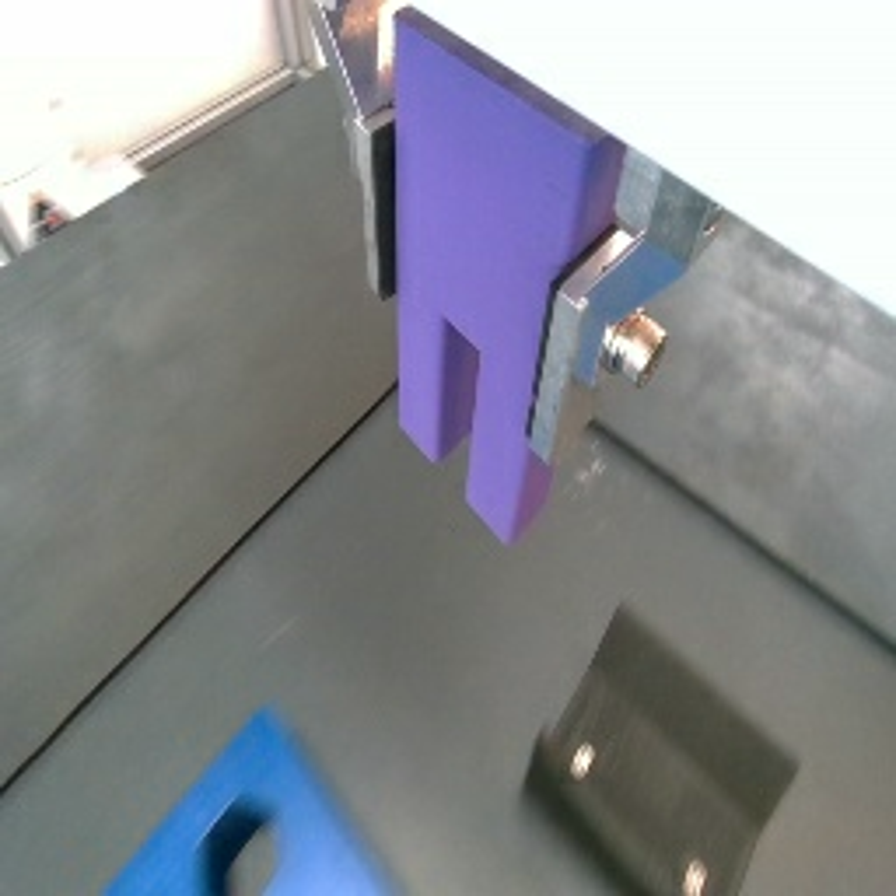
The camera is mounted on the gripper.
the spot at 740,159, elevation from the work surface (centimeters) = 33.8
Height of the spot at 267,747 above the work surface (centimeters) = 5.0
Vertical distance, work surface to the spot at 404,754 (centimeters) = 0.0
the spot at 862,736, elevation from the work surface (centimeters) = 0.0
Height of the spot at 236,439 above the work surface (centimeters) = 4.3
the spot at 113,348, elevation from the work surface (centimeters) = 11.3
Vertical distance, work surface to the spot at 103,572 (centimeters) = 4.1
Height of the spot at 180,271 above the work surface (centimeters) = 12.2
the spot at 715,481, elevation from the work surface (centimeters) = 1.9
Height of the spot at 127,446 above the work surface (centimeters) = 7.6
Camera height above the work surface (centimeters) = 37.4
